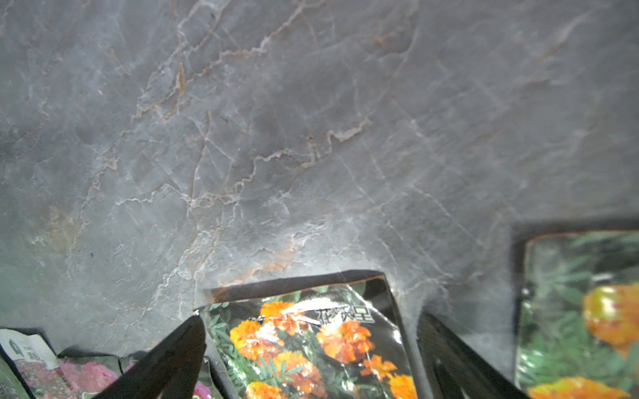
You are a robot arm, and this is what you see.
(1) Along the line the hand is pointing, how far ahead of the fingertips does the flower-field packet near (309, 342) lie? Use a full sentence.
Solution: Counting only the direction the gripper points, the flower-field packet near (309, 342) is ahead of the jaw tips by 0.4in.
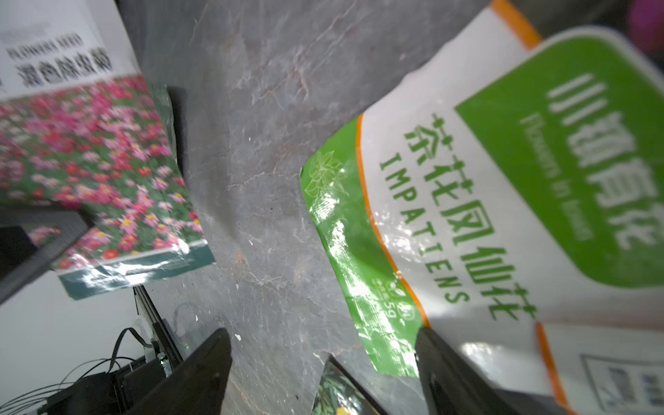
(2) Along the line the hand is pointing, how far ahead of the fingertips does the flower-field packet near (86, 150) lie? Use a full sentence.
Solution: Counting only the direction the gripper points, the flower-field packet near (86, 150) is ahead of the jaw tips by 3.2in.
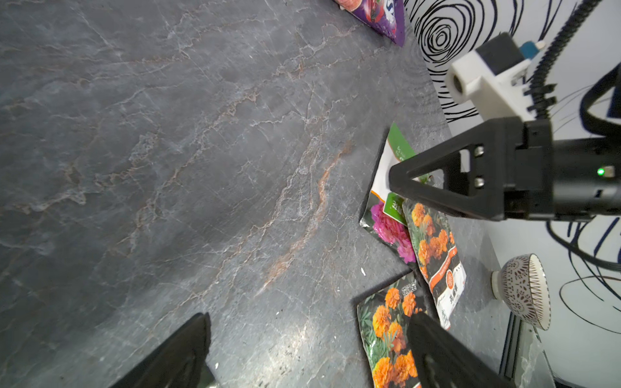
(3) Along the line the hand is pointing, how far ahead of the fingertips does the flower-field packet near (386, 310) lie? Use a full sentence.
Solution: Counting only the direction the gripper points, the flower-field packet near (386, 310) is ahead of the jaw tips by 3.5in.
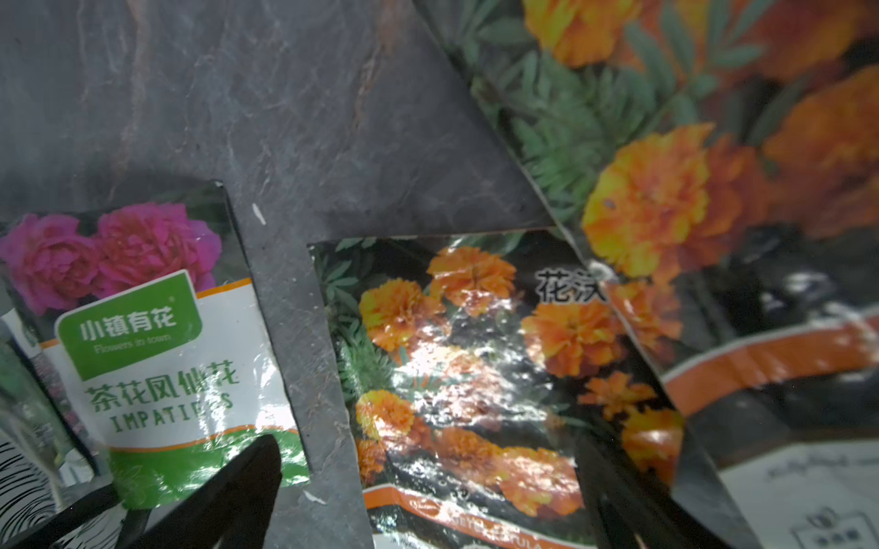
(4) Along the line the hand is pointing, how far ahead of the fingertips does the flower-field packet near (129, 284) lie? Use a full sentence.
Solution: Counting only the direction the gripper points, the flower-field packet near (129, 284) is ahead of the jaw tips by 2.2in.
